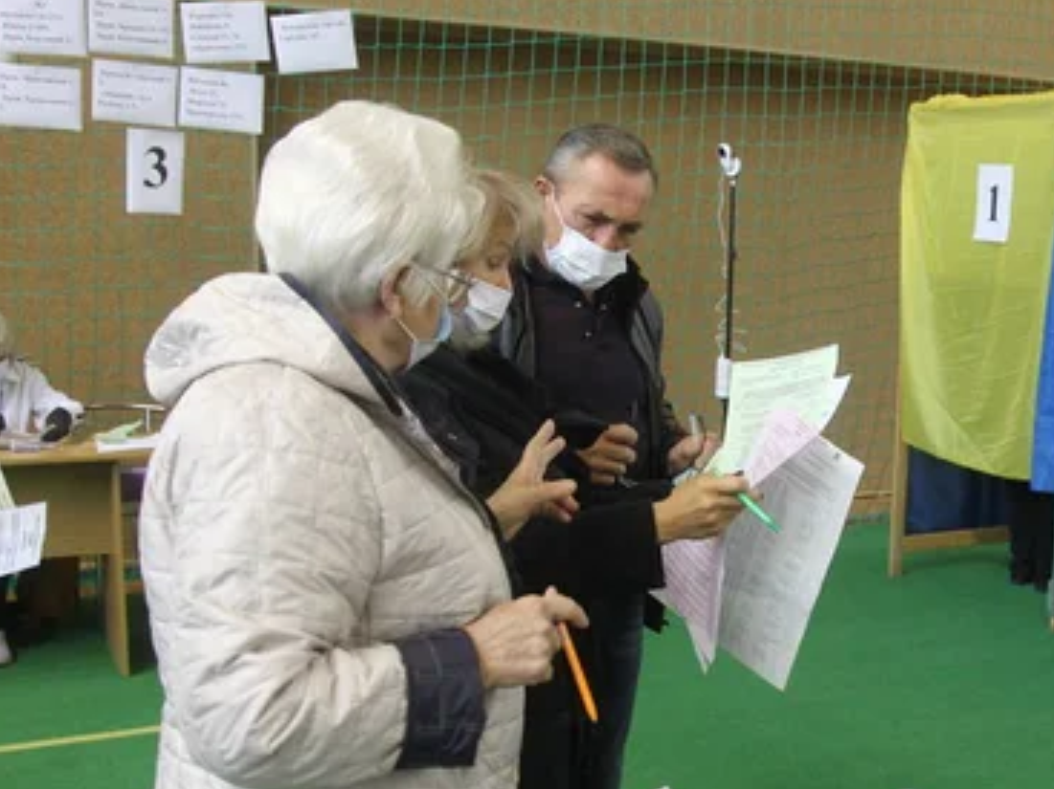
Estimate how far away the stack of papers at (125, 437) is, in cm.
432.8
